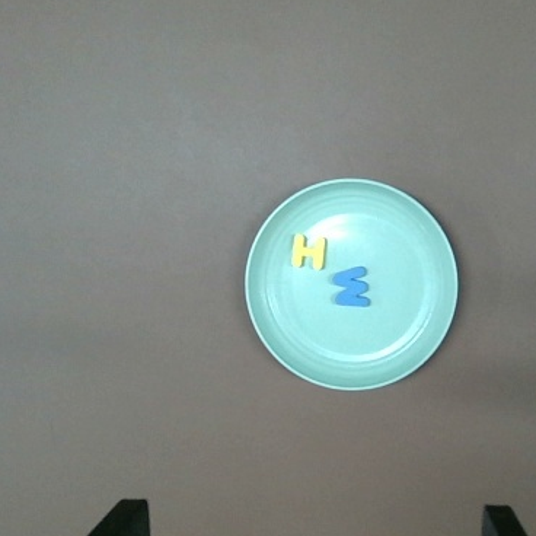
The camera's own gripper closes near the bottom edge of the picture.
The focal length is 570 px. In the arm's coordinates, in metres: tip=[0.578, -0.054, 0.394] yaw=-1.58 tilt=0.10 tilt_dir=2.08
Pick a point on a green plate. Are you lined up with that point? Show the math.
Green plate: pixel (392, 343)
Going straight down, the gripper lands at: (377, 327)
Gap right in the picture ≈ 0.014 m
Gap up in the picture ≈ -0.015 m
Picture right, in the arm's axes = (cos(yaw), sin(yaw)) = (cos(-1.58), sin(-1.58)) = (-0.009, -1.000)
Picture up, in the arm's axes = (-sin(yaw), cos(yaw)) = (1.000, -0.009)
Move = gap right * picture right + gap up * picture up = 0.014 * (-0.009, -1.000) + (-0.015) * (1.000, -0.009) = (-0.015, -0.014) m
Target = tip + move = (0.578, -0.054) + (-0.015, -0.014) = (0.563, -0.068) m
Distance to move = sqrt((-0.015)^2 + (-0.014)^2) = 0.021 m
Lined up (within 0.02 m)? 0.021 >= 0.02, so no
